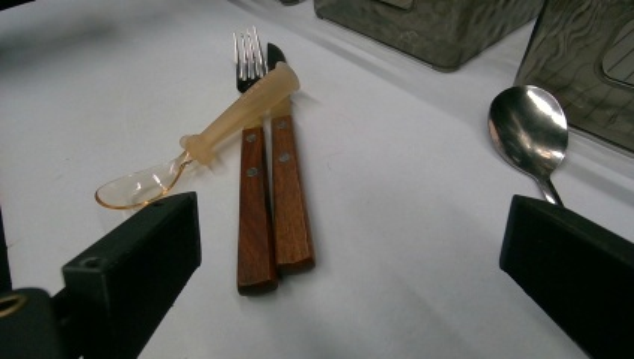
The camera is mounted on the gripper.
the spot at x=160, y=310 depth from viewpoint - 6.9cm
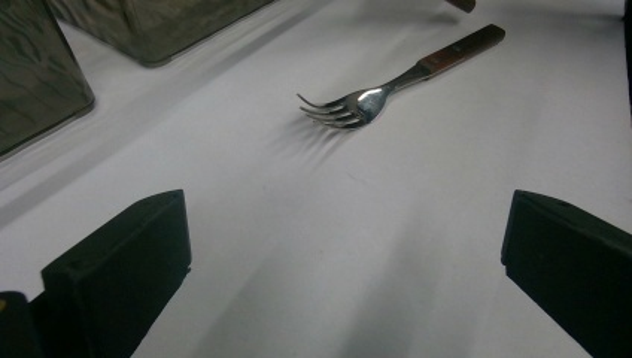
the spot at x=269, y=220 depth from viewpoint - 14.0cm
